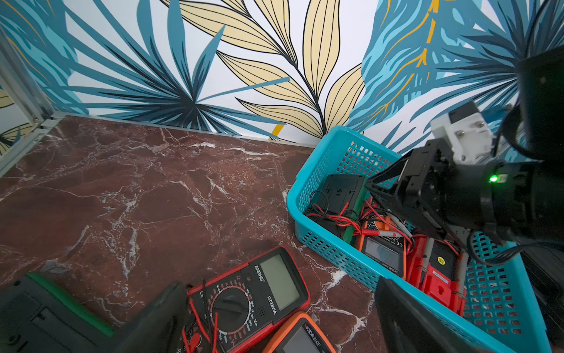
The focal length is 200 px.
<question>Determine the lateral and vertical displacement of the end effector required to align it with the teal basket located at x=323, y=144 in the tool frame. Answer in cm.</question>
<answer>8.0cm right, then 3.3cm down.</answer>
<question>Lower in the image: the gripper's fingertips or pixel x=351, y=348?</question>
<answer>Pixel x=351, y=348.</answer>
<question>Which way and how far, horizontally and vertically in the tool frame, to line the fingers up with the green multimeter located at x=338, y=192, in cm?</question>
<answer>11.5cm right, then 11.8cm down.</answer>
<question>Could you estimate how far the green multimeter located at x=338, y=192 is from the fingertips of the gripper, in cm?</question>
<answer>32.1cm.</answer>
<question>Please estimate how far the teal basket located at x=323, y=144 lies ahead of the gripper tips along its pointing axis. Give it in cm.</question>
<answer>29.7cm.</answer>
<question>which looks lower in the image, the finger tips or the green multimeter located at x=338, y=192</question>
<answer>The finger tips.</answer>
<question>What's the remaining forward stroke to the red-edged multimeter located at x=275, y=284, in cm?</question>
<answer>11.9cm.</answer>
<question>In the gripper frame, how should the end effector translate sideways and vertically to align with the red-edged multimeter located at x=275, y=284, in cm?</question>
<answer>0.8cm left, then 16.3cm down.</answer>
